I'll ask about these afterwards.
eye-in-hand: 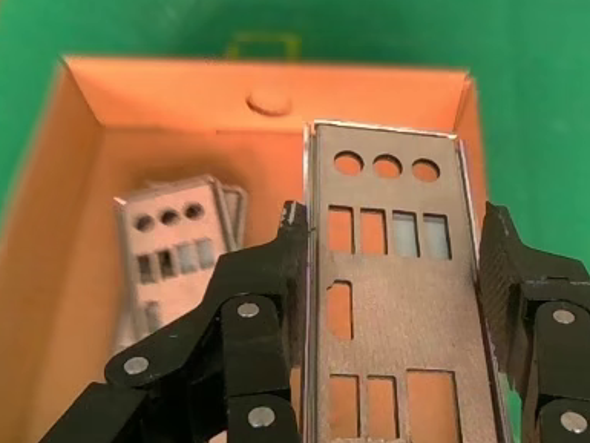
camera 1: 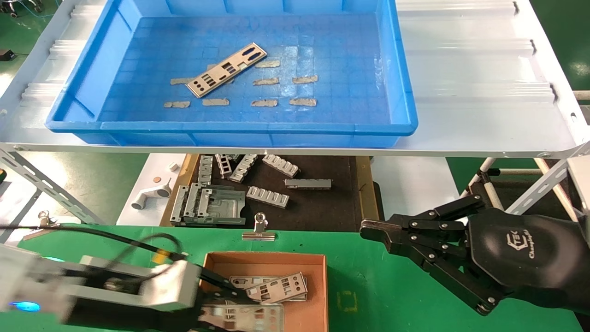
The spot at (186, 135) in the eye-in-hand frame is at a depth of 0.288 m.
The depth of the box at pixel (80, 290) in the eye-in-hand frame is 0.258 m.
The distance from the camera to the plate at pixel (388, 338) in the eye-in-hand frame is 0.150 m.
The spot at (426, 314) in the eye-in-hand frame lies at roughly 0.154 m from the camera.
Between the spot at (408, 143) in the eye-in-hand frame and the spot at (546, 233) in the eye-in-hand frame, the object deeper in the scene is the spot at (546, 233) in the eye-in-hand frame.
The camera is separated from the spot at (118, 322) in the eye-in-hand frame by 0.250 m.
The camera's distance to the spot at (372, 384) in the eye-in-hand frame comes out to 0.143 m.
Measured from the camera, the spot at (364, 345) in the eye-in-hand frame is 0.149 m away.
